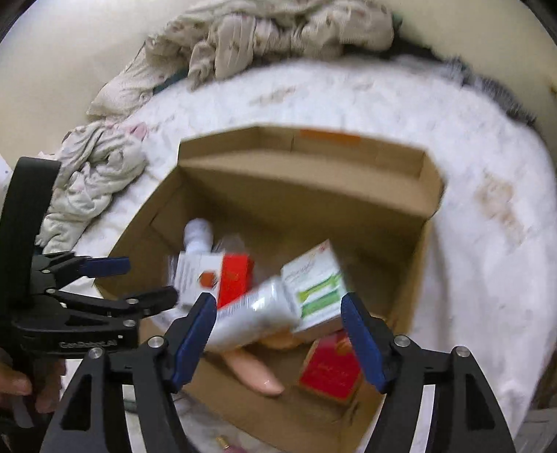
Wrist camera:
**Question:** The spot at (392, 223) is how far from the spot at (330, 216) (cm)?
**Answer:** 5.8 cm or so.

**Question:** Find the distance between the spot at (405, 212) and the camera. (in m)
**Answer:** The spot at (405, 212) sits about 0.150 m away.

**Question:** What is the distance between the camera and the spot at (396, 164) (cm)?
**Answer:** Approximately 28.7 cm.

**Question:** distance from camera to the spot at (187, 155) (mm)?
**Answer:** It's 270 mm away.

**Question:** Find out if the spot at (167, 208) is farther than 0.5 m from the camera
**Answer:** no

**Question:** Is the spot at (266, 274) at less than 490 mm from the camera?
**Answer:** yes

